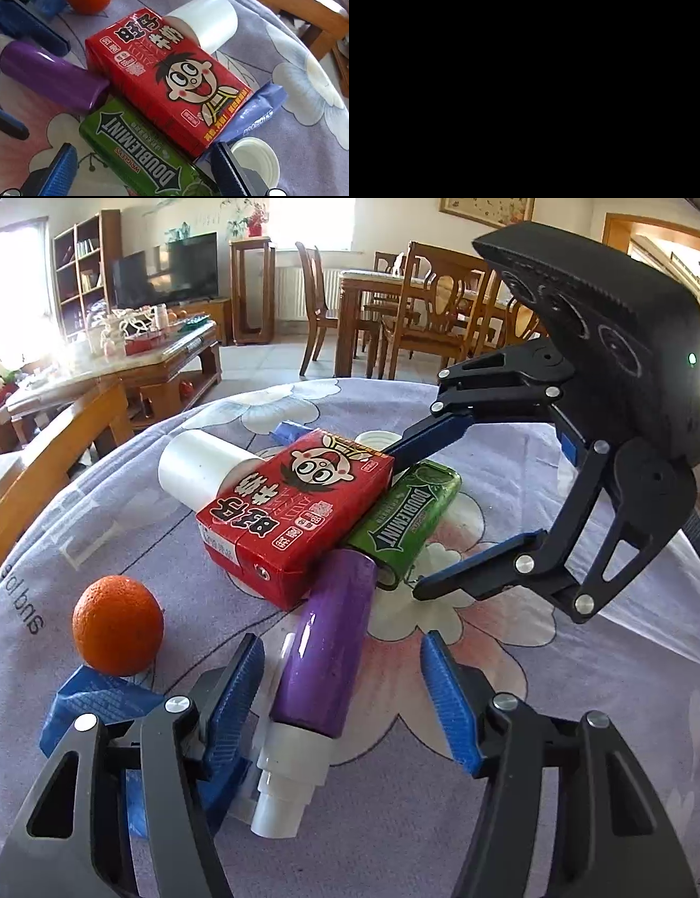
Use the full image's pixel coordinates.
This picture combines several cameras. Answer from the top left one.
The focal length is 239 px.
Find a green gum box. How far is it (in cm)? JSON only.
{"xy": [152, 162], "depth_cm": 11.1}
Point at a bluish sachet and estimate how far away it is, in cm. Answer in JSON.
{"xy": [259, 108], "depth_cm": 14.1}
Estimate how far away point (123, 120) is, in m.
0.12
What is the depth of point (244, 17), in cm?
20.6
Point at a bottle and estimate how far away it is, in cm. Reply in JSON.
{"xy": [51, 78], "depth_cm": 12.8}
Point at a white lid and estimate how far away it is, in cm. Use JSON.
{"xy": [254, 158], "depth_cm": 12.2}
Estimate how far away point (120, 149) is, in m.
0.11
